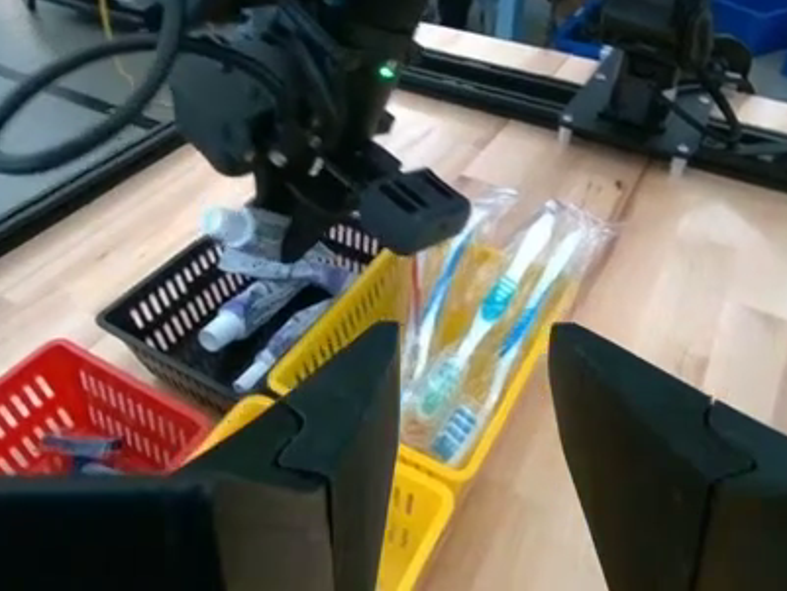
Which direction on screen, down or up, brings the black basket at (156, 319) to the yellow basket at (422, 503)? down
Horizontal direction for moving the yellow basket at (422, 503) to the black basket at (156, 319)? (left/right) left
